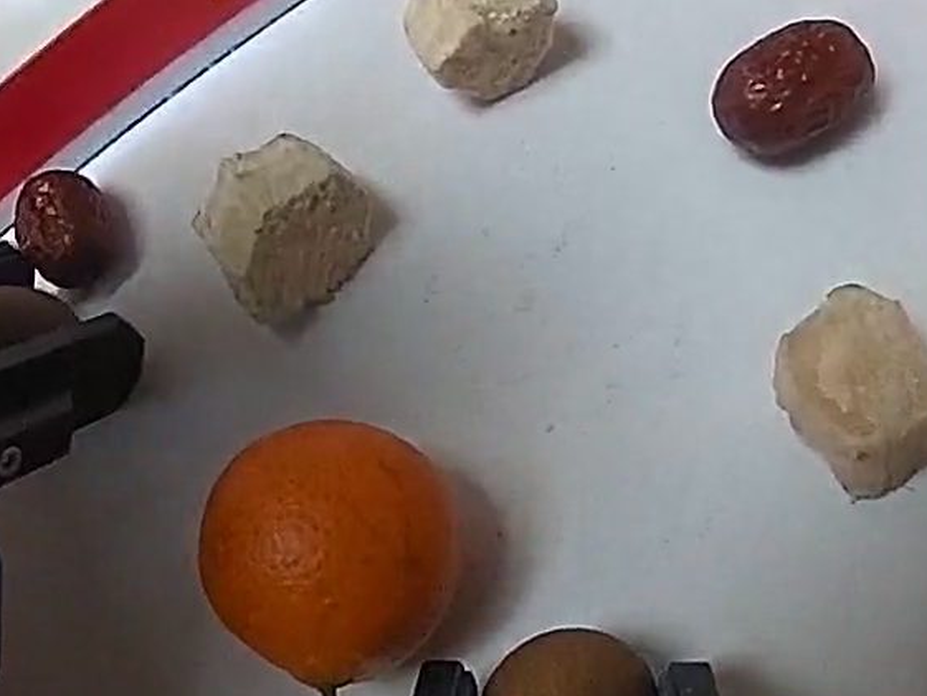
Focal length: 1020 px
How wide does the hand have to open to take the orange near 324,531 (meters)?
Width-wise, the orange near 324,531 comes in at 0.032m.

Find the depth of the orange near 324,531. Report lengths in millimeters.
The estimated depth of the orange near 324,531 from the camera is 115mm.

